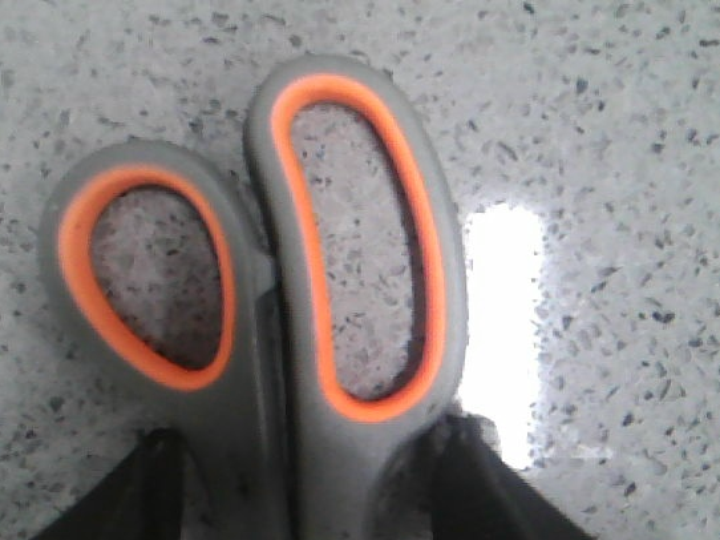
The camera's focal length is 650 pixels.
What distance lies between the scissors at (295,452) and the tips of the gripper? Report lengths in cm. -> Around 0.6 centimetres to the scissors at (295,452).
